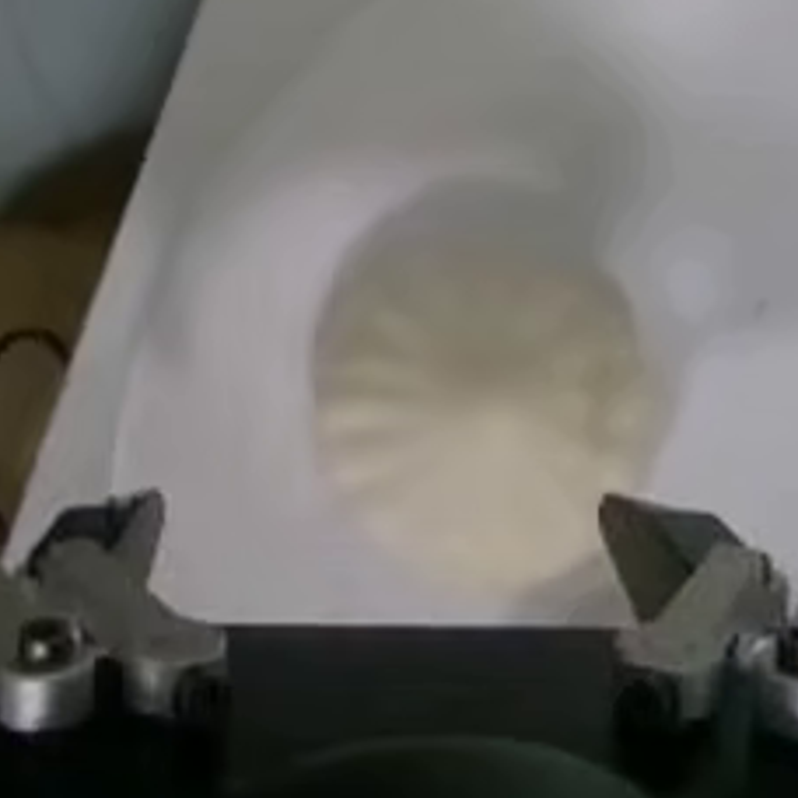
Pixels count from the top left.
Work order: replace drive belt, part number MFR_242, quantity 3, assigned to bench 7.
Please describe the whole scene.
A blurry, round, pale yellow object with radiating folds sits in front of a white surface. Two metallic gripper fingers reach in from the lower left and lower right, with a dark part of the gripper along the bottom. A brown area and a bluish-grey area show at the left edge.
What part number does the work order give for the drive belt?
The part number given for the drive belt is MFR_242.
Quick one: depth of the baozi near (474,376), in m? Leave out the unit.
0.241
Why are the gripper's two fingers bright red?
They aren't red; the two fingers are a metallic grey.
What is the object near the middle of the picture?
It is a round, cream-coloured object with folds spreading out from its centre, much like a pleated bun.
